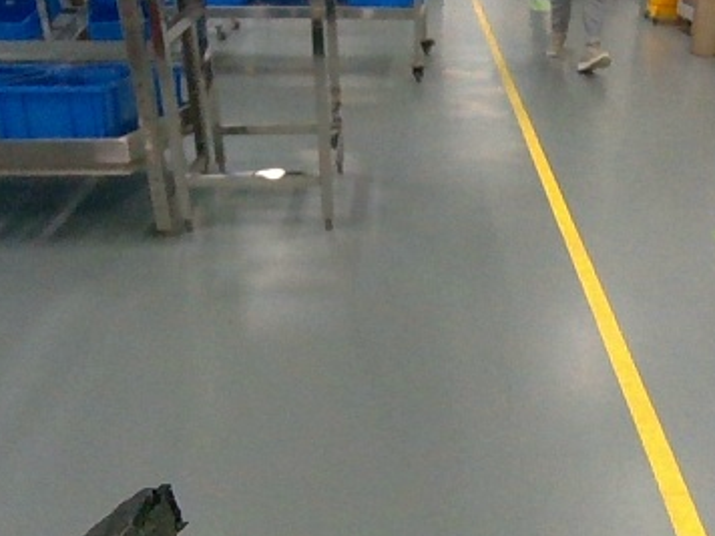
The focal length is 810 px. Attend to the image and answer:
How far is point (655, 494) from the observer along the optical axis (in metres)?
1.485

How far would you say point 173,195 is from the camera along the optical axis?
2.721 meters

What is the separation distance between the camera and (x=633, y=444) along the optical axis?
5.346ft

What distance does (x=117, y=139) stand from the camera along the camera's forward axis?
95.69 inches

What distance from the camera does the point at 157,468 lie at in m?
1.636

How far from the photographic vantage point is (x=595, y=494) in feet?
4.920
